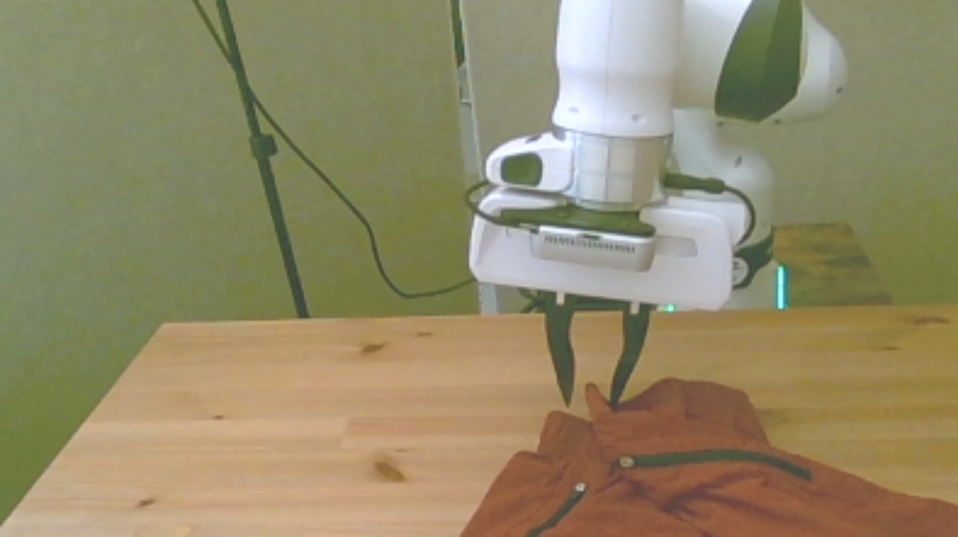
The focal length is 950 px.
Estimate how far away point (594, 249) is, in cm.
71.3
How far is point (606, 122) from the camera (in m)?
0.648
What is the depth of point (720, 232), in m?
0.691
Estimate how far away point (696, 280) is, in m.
0.709
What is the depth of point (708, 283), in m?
0.708
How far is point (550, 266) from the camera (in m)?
0.725
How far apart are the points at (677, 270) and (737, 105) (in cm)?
13.2
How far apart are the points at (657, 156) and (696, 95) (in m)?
0.078
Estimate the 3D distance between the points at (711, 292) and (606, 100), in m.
0.161
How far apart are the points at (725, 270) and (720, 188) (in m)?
0.060
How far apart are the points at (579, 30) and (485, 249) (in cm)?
17.9
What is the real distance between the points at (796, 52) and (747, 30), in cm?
4.1
